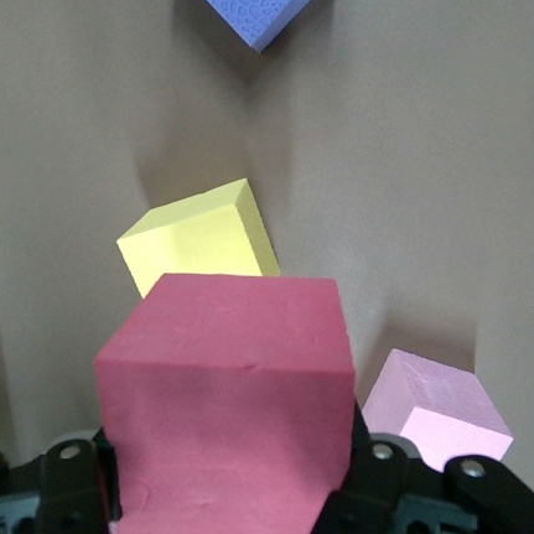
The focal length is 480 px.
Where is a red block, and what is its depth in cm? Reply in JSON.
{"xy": [226, 378], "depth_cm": 11.0}
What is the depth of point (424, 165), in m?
0.275
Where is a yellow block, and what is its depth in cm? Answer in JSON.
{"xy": [207, 233], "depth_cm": 22.9}
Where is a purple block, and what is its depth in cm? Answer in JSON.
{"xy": [430, 403], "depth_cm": 26.6}
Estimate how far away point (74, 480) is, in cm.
10.0
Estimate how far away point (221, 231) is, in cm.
22.9
